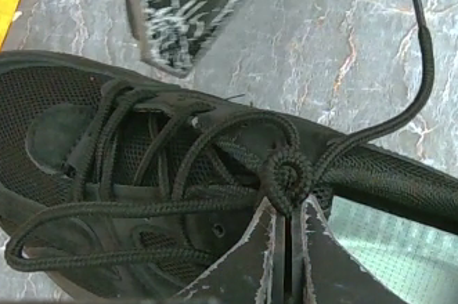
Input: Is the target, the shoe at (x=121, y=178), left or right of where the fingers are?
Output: Left.
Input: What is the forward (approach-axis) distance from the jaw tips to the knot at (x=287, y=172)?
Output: ~0.4in.
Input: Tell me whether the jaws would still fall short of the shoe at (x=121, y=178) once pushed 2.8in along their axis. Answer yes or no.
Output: No.
